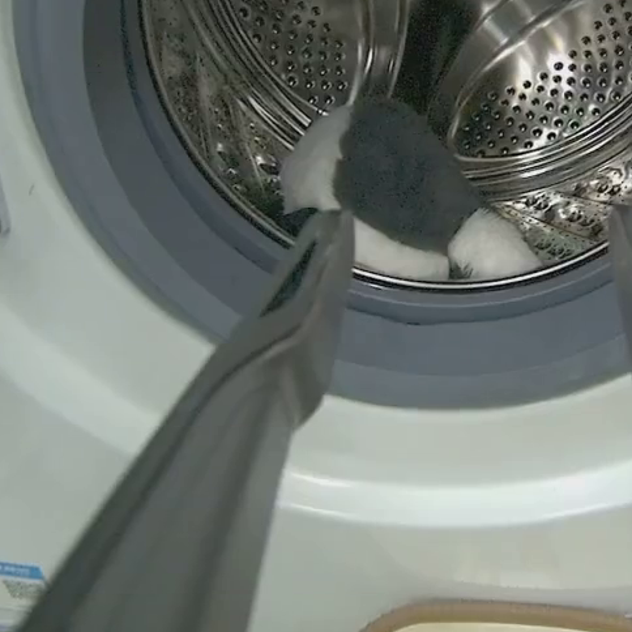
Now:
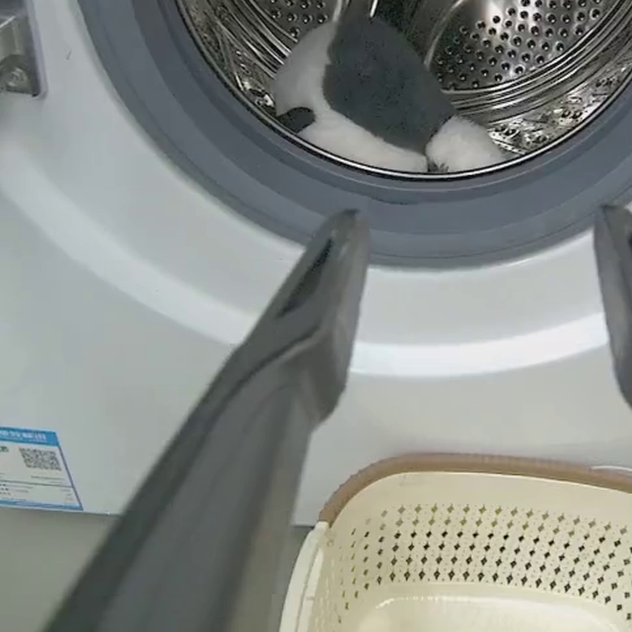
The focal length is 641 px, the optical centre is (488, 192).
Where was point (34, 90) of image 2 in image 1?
out of view
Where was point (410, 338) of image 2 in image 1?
[432, 480]
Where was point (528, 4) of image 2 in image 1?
[561, 68]
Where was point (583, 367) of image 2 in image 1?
[625, 516]
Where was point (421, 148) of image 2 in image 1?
[441, 248]
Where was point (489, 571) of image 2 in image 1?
out of view
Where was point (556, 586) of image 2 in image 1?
out of view
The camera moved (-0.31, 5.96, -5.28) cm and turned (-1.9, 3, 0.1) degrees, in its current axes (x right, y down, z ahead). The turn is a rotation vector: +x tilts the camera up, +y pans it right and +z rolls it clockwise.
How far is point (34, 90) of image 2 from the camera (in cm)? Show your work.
In image 1: out of view, so can't triangulate
Estimated depth ≈ 32.5 cm
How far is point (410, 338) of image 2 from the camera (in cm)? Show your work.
In image 1: (432, 480)
Lens distortion: small
With the camera's turn undone = (432, 480) rotated by (1.9, -3, -0.1) degrees = (400, 457)
Parallax in y = 457 - 338 = 119 px
Pixels from centre = 457 - 192 = 265 px
Depth = (focal length × move down - pixels from centre × move ahead) / parallax = (641 × 5.96 - 265 × (-5.28)) / 119 = (3820.36 - (-1399.2)) / 119 = 5219.56 / 119 = 43.9 cm
